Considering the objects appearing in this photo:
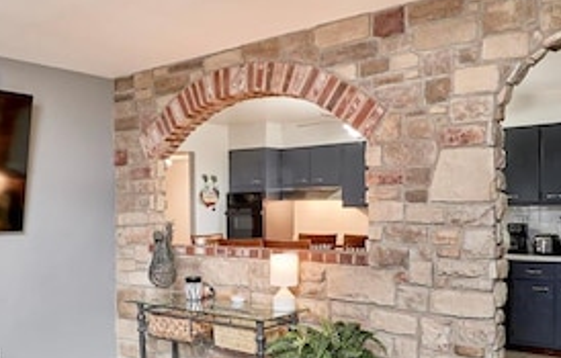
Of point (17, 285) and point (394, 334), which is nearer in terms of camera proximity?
point (394, 334)

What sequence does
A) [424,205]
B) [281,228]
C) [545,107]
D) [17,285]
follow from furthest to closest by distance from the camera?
[281,228] > [545,107] > [17,285] > [424,205]

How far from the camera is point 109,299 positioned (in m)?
4.53

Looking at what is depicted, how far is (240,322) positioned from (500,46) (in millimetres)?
2076

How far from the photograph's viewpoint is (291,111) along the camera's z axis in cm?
637

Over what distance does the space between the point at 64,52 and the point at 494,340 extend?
322 centimetres

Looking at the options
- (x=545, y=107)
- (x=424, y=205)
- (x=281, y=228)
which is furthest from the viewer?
(x=281, y=228)

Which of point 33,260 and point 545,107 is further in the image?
point 545,107

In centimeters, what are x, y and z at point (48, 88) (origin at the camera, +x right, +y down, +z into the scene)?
(-175, -67, 422)

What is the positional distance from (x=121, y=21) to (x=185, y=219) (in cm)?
404

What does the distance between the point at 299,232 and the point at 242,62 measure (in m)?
3.94

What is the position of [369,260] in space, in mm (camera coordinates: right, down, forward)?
(499, 472, 3234)

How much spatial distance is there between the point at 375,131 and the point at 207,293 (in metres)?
1.65

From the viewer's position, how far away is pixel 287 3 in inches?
122

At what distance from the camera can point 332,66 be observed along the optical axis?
344 cm

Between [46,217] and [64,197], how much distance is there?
0.22 m

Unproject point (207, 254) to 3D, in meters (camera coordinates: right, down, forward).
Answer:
(-0.54, 0.56, 4.09)

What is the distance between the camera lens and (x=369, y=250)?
127 inches

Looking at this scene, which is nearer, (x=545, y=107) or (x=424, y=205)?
(x=424, y=205)

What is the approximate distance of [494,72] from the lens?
2875 millimetres

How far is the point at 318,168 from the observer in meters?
6.86

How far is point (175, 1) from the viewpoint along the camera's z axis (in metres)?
3.00

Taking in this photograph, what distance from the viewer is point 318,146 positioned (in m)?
6.89
